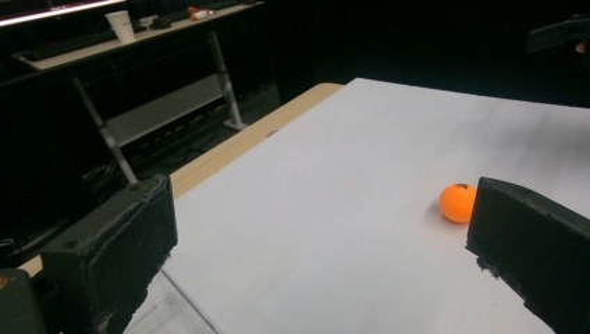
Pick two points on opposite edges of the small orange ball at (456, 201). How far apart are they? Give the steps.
True size ≈ 3.7 cm
Opposite edges: (452, 220), (460, 184)
Size in the image = √((460 − 452)² + (220 − 184)²) = 37 px
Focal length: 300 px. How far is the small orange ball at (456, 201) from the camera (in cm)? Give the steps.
Distance = focal length × true size / size in the image = 300 × 3.7 / 37 = 30.0 cm
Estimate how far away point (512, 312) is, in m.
0.24
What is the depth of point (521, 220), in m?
0.07
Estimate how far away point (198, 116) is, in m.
2.27
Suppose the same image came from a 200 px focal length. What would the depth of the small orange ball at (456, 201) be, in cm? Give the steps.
Distance = focal length × true size / size in the image = 200 × 3.7 / 37 = 20.0 cm
